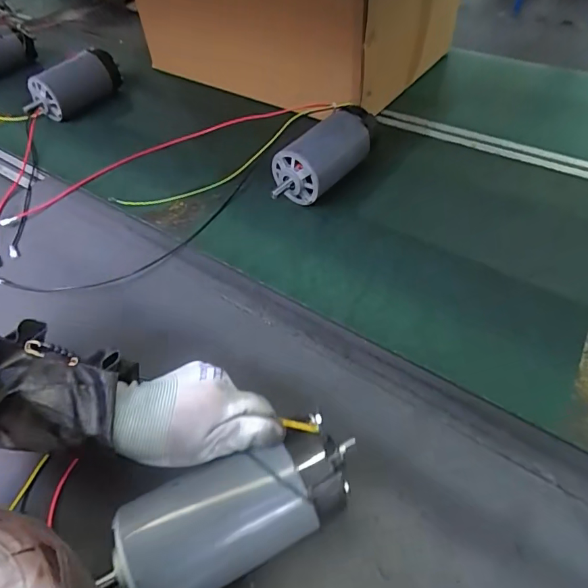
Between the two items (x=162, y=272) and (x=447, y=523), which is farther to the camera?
(x=162, y=272)

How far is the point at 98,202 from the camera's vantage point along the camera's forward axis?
655mm

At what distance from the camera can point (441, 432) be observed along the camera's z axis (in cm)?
39.3

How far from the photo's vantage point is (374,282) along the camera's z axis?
0.522 m

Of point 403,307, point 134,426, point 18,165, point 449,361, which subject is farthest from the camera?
point 18,165

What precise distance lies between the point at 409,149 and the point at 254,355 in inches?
16.73

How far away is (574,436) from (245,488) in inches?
11.33

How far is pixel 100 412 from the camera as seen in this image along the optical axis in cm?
31.0

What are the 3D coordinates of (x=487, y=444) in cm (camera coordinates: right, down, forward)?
(16.9, 13.1, 38.4)

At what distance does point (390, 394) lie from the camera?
1.381 ft

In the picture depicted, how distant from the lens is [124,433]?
1.001 ft

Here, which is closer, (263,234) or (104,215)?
(263,234)

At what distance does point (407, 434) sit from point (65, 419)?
27.7cm

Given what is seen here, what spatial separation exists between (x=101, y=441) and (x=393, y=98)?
77.5 centimetres

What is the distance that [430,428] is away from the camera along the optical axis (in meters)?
0.396

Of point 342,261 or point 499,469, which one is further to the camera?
point 342,261

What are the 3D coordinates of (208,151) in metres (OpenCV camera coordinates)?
(-0.152, -0.255, 0.784)

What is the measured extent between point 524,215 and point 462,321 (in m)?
0.195

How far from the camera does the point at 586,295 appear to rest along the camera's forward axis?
495mm

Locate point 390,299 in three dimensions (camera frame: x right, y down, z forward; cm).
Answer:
(11.0, 0.7, 50.3)

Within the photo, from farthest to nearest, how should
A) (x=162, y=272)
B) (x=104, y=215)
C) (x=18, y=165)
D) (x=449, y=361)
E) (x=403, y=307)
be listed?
1. (x=18, y=165)
2. (x=104, y=215)
3. (x=162, y=272)
4. (x=403, y=307)
5. (x=449, y=361)

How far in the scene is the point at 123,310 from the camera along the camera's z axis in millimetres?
519

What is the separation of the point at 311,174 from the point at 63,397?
1.303ft
